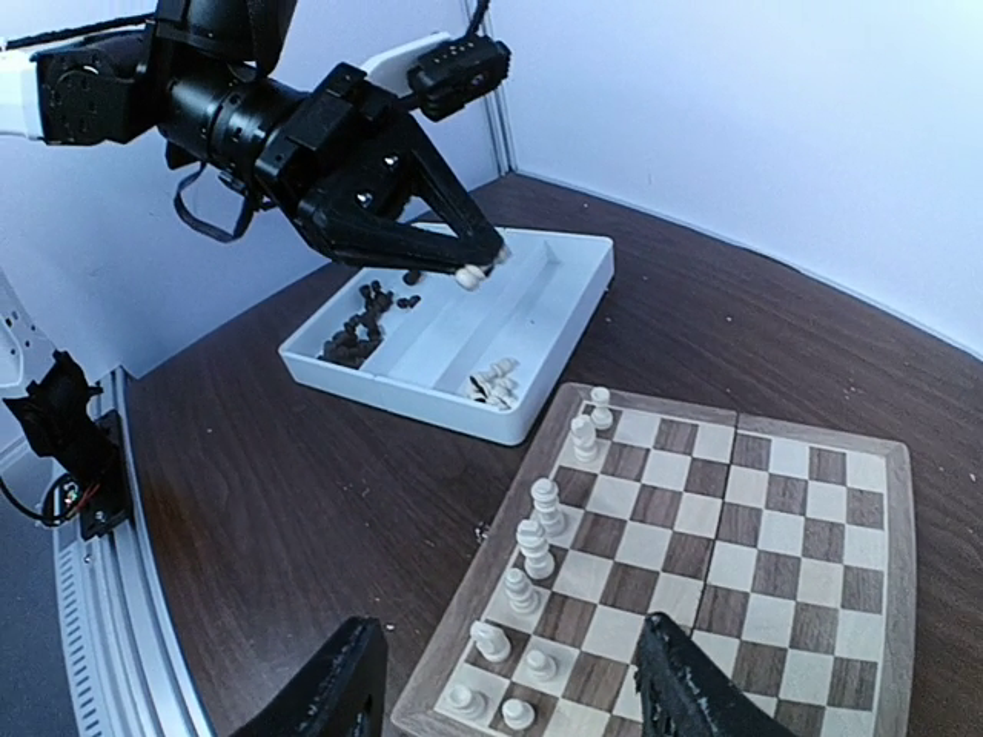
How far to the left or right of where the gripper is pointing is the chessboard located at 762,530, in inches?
6.5 right
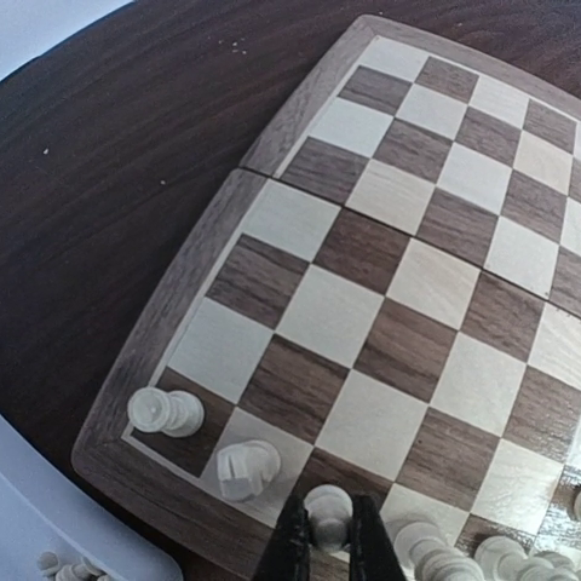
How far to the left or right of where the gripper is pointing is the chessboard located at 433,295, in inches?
1.5 right
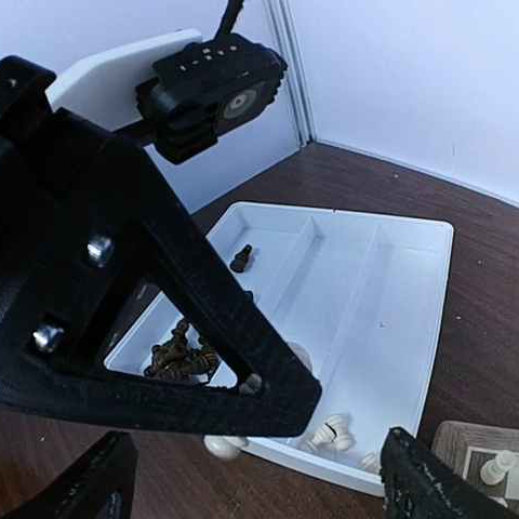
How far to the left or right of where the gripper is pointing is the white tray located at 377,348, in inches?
4.4 right
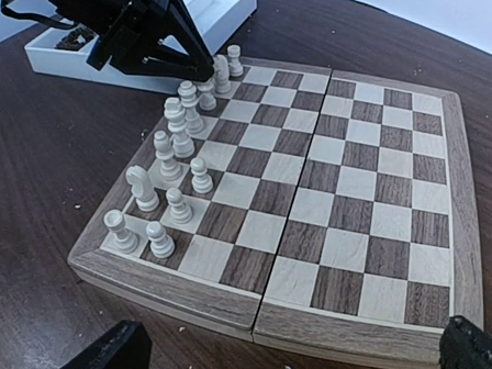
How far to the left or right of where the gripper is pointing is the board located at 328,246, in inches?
1.0 right
